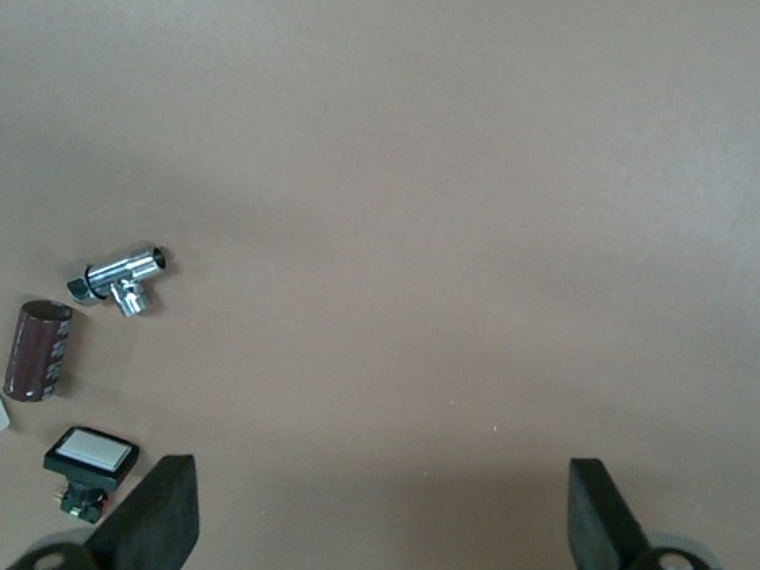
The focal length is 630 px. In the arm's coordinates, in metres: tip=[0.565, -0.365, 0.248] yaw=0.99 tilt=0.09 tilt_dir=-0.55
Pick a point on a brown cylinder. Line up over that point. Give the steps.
Brown cylinder: pixel (43, 328)
Going straight down, the gripper lands at: (404, 280)
Gap right in the picture ≈ -0.228 m
Gap up in the picture ≈ -0.021 m
Picture right, in the arm's axes = (cos(yaw), sin(yaw)) = (cos(0.99), sin(0.99)) = (0.549, 0.836)
Picture up, in the arm's axes = (-sin(yaw), cos(yaw)) = (-0.836, 0.549)
Move = gap right * picture right + gap up * picture up = -0.228 * (0.549, 0.836) + (-0.021) * (-0.836, 0.549) = (-0.108, -0.202) m
Goal = tip + move = (0.565, -0.365) + (-0.108, -0.202) = (0.457, -0.567) m
Length of the move = sqrt((-0.108)^2 + (-0.202)^2) = 0.229 m
Lined up already (within 0.02 m)? 0.229 >= 0.02, so no
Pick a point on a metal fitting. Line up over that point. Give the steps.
Metal fitting: pixel (117, 279)
Going straight down, the gripper lands at: (404, 280)
Gap right in the picture ≈ -0.179 m
Gap up in the picture ≈ 0.009 m
Picture right, in the arm's axes = (cos(yaw), sin(yaw)) = (cos(0.99), sin(0.99)) = (0.549, 0.836)
Picture up, in the arm's axes = (-sin(yaw), cos(yaw)) = (-0.836, 0.549)
Move = gap right * picture right + gap up * picture up = -0.179 * (0.549, 0.836) + 0.009 * (-0.836, 0.549) = (-0.106, -0.145) m
Goal = tip + move = (0.565, -0.365) + (-0.106, -0.145) = (0.459, -0.510) m
Length of the move = sqrt((-0.106)^2 + (-0.145)^2) = 0.180 m
Lined up already (within 0.02 m)? 0.180 >= 0.02, so no
